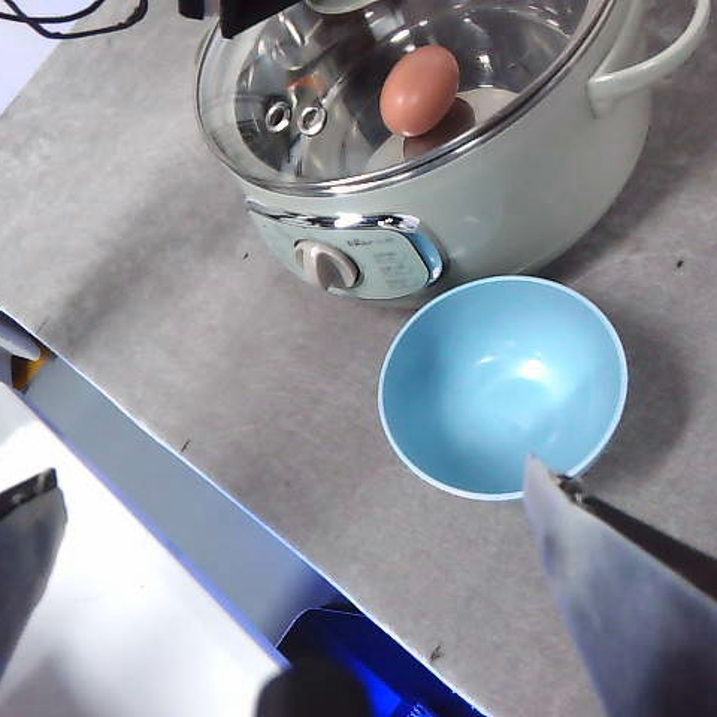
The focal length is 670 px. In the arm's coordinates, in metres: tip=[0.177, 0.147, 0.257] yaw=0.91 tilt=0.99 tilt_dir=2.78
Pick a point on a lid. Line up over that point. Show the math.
Lid: pixel (305, 73)
Where the gripper would land: (506, 661)
Offset right in the picture ≈ -0.060 m
Offset up in the picture ≈ 0.342 m
Picture right, in the arm's axes = (cos(yaw), sin(yaw)) = (cos(0.91), sin(0.91)) = (0.614, 0.790)
Picture up, in the arm's axes = (-sin(yaw), cos(yaw)) = (-0.790, 0.614)
Move = offset right × picture right + offset up × picture up = -0.060 × (0.614, 0.790) + 0.342 × (-0.790, 0.614) = (-0.307, 0.163) m
Target = tip + move = (0.177, 0.147) + (-0.307, 0.163) = (-0.130, 0.310) m
Length of the move = √((-0.307)² + 0.163²) = 0.348 m
Lined up before moving (within 0.02 m)? 0.348 ≥ 0.02, so no
